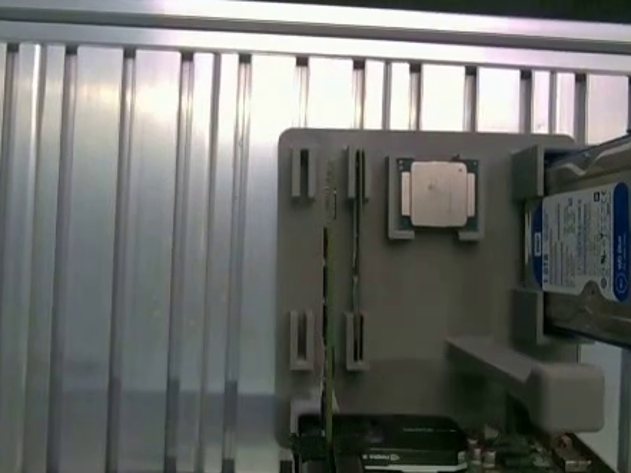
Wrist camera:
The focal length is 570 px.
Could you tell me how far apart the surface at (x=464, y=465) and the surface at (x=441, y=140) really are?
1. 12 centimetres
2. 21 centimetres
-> 2
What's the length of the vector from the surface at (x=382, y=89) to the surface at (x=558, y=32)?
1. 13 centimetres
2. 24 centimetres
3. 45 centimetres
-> 1
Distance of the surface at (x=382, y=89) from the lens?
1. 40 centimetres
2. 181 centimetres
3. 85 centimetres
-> 1
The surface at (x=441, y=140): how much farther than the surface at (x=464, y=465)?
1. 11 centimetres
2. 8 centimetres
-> 2
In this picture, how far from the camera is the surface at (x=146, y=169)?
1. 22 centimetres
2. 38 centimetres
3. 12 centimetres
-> 2
